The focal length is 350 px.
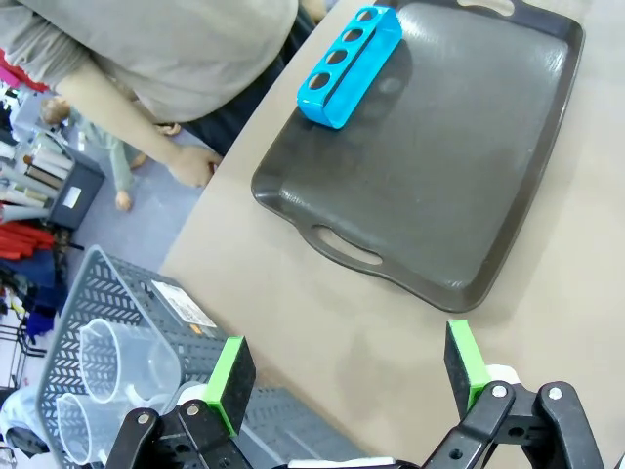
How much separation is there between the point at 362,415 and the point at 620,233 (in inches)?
12.25

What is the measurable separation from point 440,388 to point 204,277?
0.31 m

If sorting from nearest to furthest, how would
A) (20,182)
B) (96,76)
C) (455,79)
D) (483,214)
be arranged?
(483,214) < (455,79) < (96,76) < (20,182)

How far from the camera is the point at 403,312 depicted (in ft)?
1.07

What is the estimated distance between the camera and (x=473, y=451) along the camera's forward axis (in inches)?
2.60

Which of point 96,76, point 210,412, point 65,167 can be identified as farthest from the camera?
point 65,167

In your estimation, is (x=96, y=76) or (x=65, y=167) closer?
(x=96, y=76)

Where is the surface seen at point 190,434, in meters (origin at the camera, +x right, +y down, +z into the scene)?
(-0.033, 0.051, 0.080)

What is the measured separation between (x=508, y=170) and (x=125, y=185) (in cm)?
217.6

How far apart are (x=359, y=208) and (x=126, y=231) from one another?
2077 millimetres

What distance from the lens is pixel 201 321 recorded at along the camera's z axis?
1.259 feet

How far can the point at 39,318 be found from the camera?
218.3cm

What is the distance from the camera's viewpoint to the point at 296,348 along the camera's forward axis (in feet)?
1.19

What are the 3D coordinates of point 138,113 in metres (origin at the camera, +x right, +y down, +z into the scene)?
(-0.300, -0.214, 0.522)

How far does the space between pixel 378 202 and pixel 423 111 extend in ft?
0.39

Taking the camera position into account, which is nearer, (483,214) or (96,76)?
(483,214)

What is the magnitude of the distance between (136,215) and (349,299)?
2049 millimetres

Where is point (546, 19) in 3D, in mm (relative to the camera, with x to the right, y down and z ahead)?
(291, -279, 315)

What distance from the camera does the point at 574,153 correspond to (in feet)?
0.95

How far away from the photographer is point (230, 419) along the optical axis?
0.10m

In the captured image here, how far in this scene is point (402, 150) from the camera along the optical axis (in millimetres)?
367

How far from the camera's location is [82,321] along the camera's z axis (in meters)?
0.39

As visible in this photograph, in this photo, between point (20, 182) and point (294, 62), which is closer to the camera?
point (294, 62)
